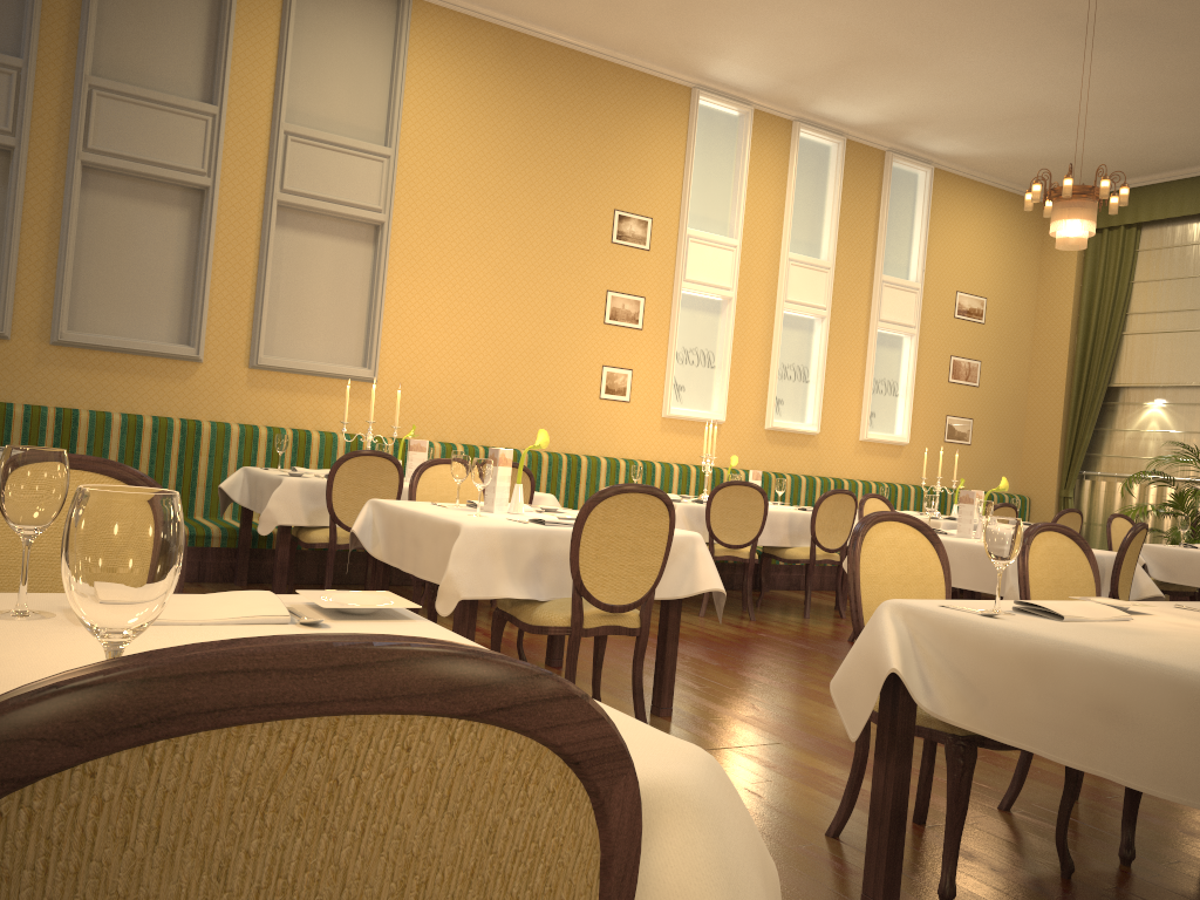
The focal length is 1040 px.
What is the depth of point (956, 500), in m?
9.525
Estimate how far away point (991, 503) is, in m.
6.003
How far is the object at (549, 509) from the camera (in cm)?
485.1
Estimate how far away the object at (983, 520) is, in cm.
570.6
